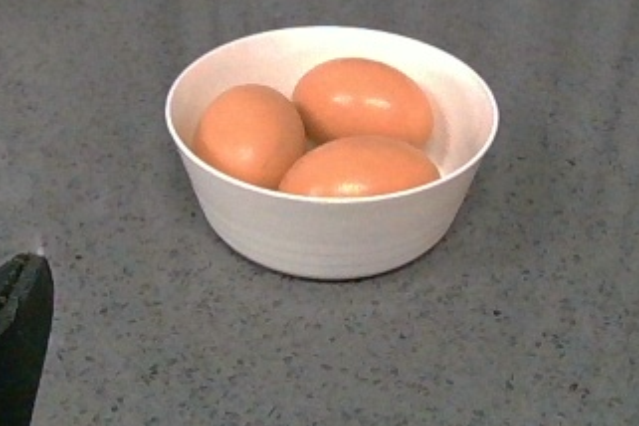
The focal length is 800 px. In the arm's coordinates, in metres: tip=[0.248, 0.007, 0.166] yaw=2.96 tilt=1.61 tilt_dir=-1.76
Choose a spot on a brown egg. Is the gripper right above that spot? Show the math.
Brown egg: pixel (367, 164)
Where the gripper would land: below the picture
Error right in the picture ≈ 0.013 m
Error up in the picture ≈ 0.141 m
Picture right, in the arm's axes = (cos(yaw), sin(yaw)) = (cos(2.96), sin(2.96)) = (-0.984, 0.181)
Picture up, in the arm's axes = (-sin(yaw), cos(yaw)) = (-0.181, -0.984)
Move = error right × picture right + error up × picture up = 0.013 × (-0.984, 0.181) + 0.141 × (-0.181, -0.984) = (-0.038, -0.136) m
Target = tip + move = (0.248, 0.007) + (-0.038, -0.136) = (0.210, -0.129) m
Distance to move = √((-0.038)² + (-0.136)²) = 0.141 m
Lined up (within 0.02 m)? 0.141 ≥ 0.02, so no
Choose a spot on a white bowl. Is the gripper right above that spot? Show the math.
White bowl: pixel (315, 237)
Where the gripper would land: below the picture
Error right in the picture ≈ -0.004 m
Error up in the picture ≈ 0.123 m
Picture right, in the arm's axes = (cos(yaw), sin(yaw)) = (cos(2.96), sin(2.96)) = (-0.984, 0.181)
Picture up, in the arm's axes = (-sin(yaw), cos(yaw)) = (-0.181, -0.984)
Move = error right × picture right + error up × picture up = -0.004 × (-0.984, 0.181) + 0.123 × (-0.181, -0.984) = (-0.018, -0.122) m
Target = tip + move = (0.248, 0.007) + (-0.018, -0.122) = (0.230, -0.115) m
Distance to move = √((-0.018)² + (-0.122)²) = 0.123 m
Lined up (within 0.02 m)? 0.123 ≥ 0.02, so no
